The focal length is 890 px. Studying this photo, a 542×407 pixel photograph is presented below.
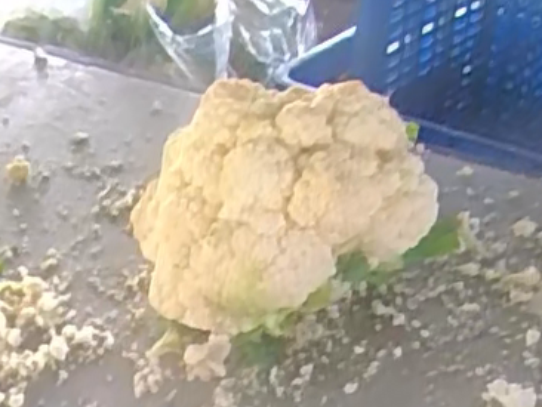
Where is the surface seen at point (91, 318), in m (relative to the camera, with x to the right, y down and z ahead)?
(-0.109, 0.070, 0.544)

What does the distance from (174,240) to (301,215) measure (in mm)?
79

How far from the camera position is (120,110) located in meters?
0.800

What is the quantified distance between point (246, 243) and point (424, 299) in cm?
15.7

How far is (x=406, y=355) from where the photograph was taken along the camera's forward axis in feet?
1.693

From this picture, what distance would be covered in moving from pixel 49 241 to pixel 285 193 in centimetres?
22.6

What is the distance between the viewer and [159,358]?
20.16 inches

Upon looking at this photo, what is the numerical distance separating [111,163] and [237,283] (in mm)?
286

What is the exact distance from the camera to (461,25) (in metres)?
1.045

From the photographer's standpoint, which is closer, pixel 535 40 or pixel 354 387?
pixel 354 387

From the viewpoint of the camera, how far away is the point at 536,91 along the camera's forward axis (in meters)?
1.088

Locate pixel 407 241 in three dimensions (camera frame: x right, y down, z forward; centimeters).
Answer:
(7.6, 2.1, 49.4)

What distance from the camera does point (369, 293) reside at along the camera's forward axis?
565 mm

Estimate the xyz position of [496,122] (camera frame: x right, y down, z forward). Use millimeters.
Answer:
(283, -102, 1120)

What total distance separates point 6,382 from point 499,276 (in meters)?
0.312

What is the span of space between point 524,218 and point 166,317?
275mm

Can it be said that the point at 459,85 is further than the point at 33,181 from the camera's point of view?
Yes

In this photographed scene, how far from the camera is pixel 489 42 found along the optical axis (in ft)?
3.603

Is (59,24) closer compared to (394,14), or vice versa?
(394,14)

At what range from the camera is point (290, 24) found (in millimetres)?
1149

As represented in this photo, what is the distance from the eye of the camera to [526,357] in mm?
511

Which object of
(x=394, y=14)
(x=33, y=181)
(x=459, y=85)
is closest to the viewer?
(x=33, y=181)

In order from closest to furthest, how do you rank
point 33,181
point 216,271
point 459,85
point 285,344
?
point 216,271 < point 285,344 < point 33,181 < point 459,85
